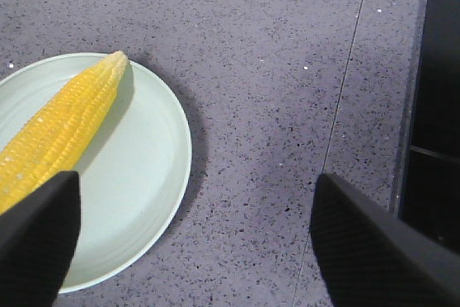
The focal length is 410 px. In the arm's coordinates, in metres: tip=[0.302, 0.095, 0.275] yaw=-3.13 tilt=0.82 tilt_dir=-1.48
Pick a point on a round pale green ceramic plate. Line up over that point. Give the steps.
Round pale green ceramic plate: pixel (134, 166)
Spot straight below the gripper: (213, 260)
Gap right in the image ≈ -0.065 m
Gap up in the image ≈ 0.072 m
Image right, in the arm's axes = (cos(yaw), sin(yaw)) = (cos(-3.13), sin(-3.13)) = (-1.000, -0.012)
Image up, in the arm's axes = (-sin(yaw), cos(yaw)) = (0.012, -1.000)
Move = gap right × image right + gap up × image up = -0.065 × (-1.000, -0.012) + 0.072 × (0.012, -1.000) = (0.066, -0.071) m
New position = tip + move = (0.302, 0.095) + (0.066, -0.071) = (0.368, 0.024) m
Distance to move = √(0.066² + (-0.071)²) = 0.097 m
Already lined up (within 0.02 m)? 0.097 ≥ 0.02, so no
